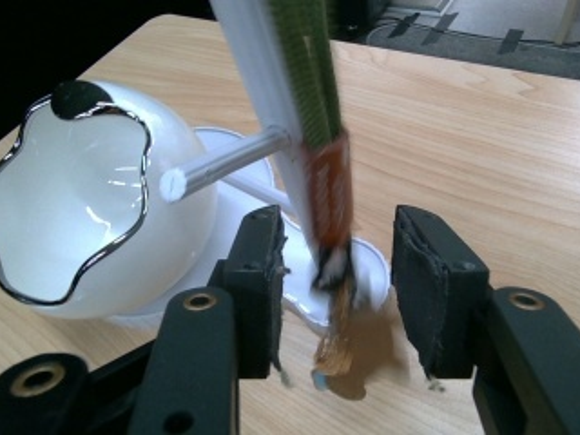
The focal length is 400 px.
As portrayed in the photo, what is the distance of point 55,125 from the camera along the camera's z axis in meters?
0.244

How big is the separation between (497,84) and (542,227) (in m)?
0.134

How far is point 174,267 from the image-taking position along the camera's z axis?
0.214 m

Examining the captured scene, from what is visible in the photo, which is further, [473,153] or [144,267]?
[473,153]

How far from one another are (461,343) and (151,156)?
160 mm

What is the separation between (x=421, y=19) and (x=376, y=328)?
1533mm

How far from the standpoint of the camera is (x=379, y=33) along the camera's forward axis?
1.452m

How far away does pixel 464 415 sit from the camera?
0.184 m

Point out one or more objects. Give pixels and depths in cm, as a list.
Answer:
- thin green-and-orange stick (323, 136): 11.9 cm

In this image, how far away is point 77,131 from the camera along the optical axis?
25.0 cm

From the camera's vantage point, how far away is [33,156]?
0.825ft

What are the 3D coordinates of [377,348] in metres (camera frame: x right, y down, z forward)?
(0.048, 0.071, 0.212)

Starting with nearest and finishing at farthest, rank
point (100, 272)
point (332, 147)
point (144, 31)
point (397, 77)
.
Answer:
point (332, 147)
point (100, 272)
point (397, 77)
point (144, 31)

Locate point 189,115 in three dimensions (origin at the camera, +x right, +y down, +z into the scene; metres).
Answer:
(-0.094, -0.096, 0.374)

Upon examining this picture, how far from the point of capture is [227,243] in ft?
0.856

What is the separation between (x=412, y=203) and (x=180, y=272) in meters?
0.152

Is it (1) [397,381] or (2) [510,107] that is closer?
(1) [397,381]

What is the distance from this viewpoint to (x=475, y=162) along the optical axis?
265 mm
